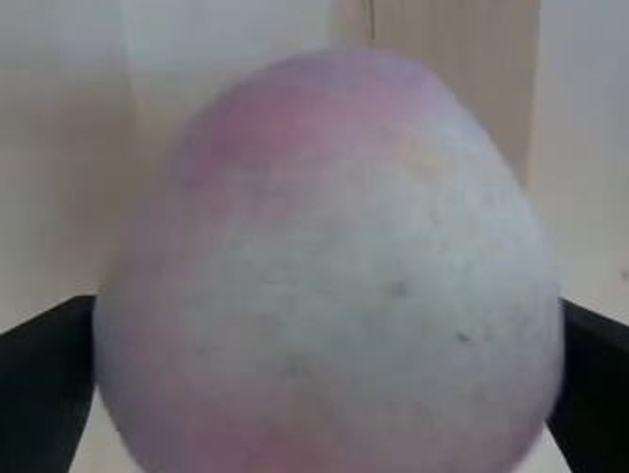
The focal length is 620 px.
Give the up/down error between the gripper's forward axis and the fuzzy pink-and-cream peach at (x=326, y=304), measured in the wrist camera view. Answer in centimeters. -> 2.0 cm up.
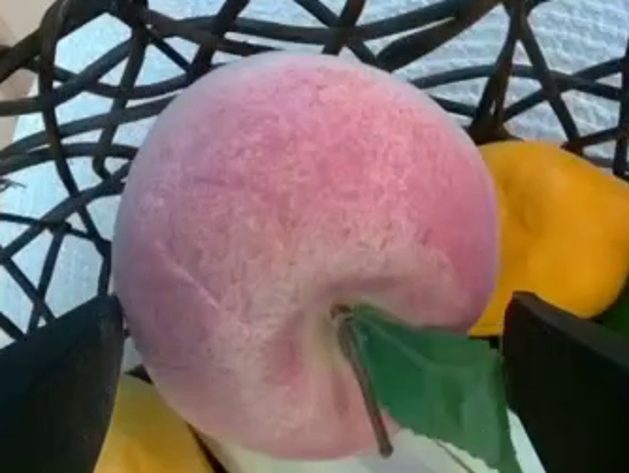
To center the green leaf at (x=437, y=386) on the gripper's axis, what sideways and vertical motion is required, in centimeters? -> 1.6 cm to the right; 0.2 cm down.
